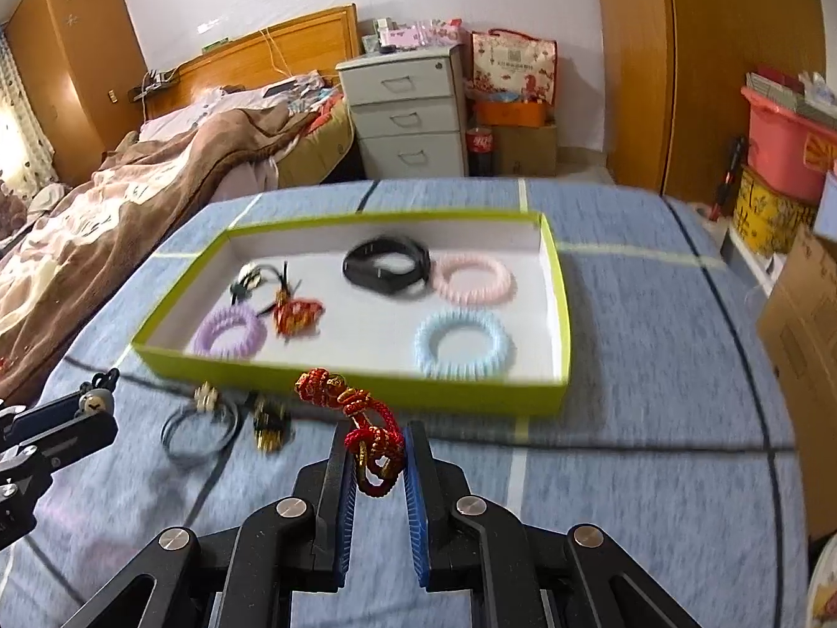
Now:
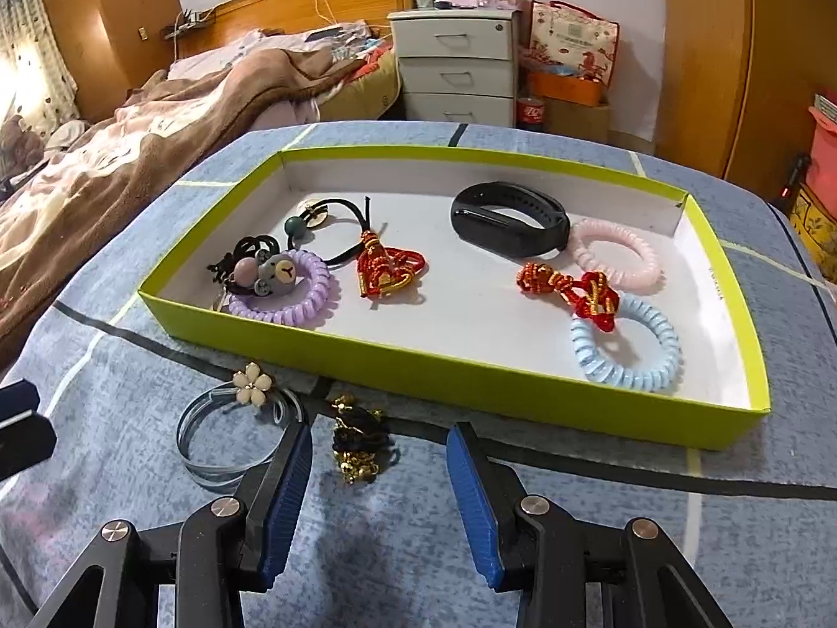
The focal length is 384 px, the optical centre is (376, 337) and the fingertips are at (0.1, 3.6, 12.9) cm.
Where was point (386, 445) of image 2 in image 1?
[288, 428]
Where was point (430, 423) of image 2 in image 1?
[316, 414]
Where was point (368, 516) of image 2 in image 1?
[274, 476]
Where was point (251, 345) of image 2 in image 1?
[208, 375]
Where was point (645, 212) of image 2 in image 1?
[511, 238]
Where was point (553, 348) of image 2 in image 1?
[402, 356]
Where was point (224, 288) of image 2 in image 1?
[190, 337]
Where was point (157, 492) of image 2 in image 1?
[148, 476]
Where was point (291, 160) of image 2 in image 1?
[235, 236]
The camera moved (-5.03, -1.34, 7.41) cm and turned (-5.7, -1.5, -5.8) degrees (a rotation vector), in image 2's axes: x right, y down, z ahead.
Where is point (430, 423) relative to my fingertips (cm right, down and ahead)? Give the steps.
Match in image 1: (316, 414)
Lens distortion: small
Corrected for the turn = (316, 414) rotated by (5.7, 1.5, 5.8) degrees = (322, 369)
Shift in x = 322 - 430 = -108 px
Pixels from centre = 322 - 376 = -54 px
Depth = (focal length × move right - pixels from centre × move ahead) / shift = (384 × (-5.03) - (-54) × 7.41) / (-108) = (-1931.52 - (-400.14)) / (-108) = -1531.38 / (-108) = 14.2 cm
Right of the camera = (x - centre x) × depth / focal length = (430 - 376) × 14.2 / 384 = 2.0 cm
Down from the camera = (y - centre y) × depth / focal length = (423 - 337) × 14.2 / 384 = 3.2 cm
From the fingertips = (right, down, depth) - fingertips = (2.0, 3.2, 14.2) - (0.1, 3.6, 12.9) = (1.9, -0.4, 1.3) cm
If I closed now, would that point be between the fingertips? maybe
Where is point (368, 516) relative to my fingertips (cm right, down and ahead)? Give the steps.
Match in image 1: (274, 476)
Lens distortion: small
Corrected for the turn = (274, 476) rotated by (5.7, 1.5, 5.8) degrees = (276, 423)
Shift in y = 423 - 516 = -93 px
Pixels from centre = 423 - 337 = 86 px
Depth = (focal length × move down - pixels from centre × move ahead) / shift = (384 × (-1.34) - 86 × 7.41) / (-93) = (-514.56 - 637.26) / (-93) = -1151.82 / (-93) = 12.4 cm
Right of the camera ≈ -0.3 cm
Down from the camera ≈ 6.2 cm
From the fingertips = (right, down, depth) - fingertips = (-0.3, 6.2, 12.4) - (0.1, 3.6, 12.9) = (-0.4, 2.6, -0.5) cm
If I closed now, would that point be between the fingertips? no
